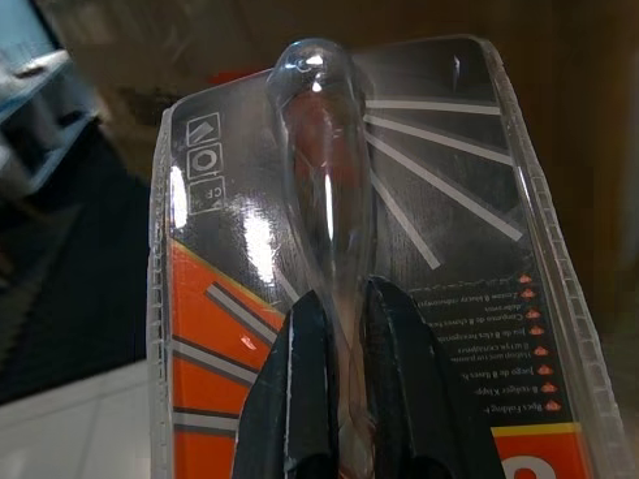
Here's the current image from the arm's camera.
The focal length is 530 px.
Seen from the camera, the empty blister pack at <417, 210> lies at a depth of 13 cm.
The spot at <418, 263> sits 12 cm from the camera.
Of the spot at <444, 363> and the spot at <273, 270>, the one in front from the camera's view is the spot at <444, 363>.
The range from the camera to the spot at <277, 190> is 14 cm.
The direct distance between the spot at <266, 259> and the empty blister pack at <417, 210> works out to 4 cm.
